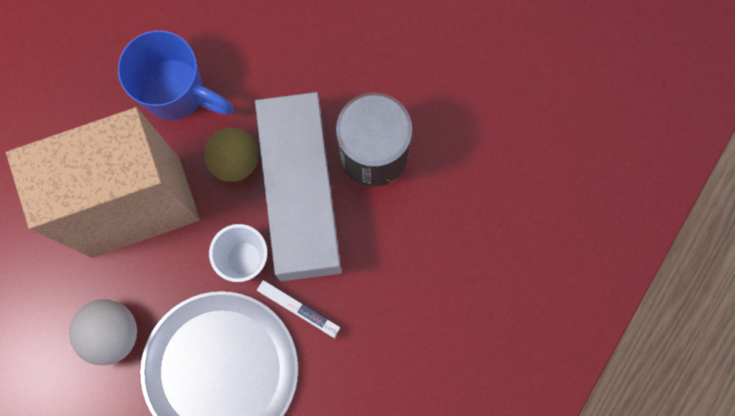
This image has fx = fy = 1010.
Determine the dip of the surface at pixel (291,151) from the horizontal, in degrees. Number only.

0

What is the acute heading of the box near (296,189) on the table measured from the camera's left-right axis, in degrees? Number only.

83

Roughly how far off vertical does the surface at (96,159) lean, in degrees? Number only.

90

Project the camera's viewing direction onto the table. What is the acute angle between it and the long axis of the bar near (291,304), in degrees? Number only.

57

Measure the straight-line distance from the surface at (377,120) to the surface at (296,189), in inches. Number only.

4.3

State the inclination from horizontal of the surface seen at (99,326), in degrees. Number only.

11

